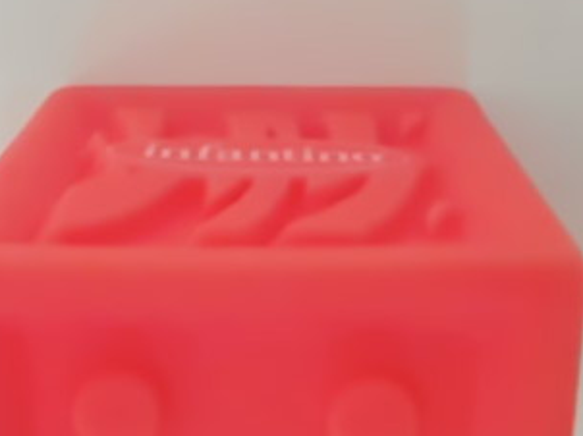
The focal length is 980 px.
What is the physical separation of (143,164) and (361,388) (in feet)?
0.104

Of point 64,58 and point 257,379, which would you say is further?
point 64,58

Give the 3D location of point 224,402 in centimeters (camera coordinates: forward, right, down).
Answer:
(8.3, -0.6, 1.5)

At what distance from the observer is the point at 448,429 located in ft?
0.277

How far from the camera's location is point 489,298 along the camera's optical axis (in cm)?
8.0

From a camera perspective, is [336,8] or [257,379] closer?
[257,379]

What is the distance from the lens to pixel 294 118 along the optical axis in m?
0.113

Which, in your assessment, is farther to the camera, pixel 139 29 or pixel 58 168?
pixel 139 29

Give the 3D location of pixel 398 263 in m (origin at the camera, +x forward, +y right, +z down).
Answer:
(0.080, 0.009, 0.004)

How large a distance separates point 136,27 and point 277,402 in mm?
56

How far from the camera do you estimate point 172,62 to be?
12.1cm

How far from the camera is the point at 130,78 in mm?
122

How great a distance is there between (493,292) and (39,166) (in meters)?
0.045

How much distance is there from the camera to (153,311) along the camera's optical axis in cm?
8.0

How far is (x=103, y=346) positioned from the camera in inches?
3.16

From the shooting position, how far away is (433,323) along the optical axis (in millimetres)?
81

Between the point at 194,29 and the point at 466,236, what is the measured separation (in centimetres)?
5.1

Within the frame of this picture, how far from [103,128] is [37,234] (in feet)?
0.082

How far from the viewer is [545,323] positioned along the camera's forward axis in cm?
8.1

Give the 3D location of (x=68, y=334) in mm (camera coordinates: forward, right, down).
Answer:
(80, -18, 9)
